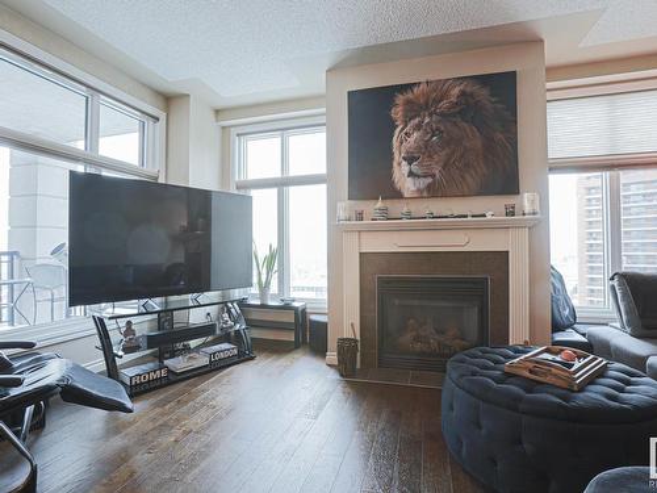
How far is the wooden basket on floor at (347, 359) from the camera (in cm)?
305.7
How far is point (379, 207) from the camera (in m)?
3.21
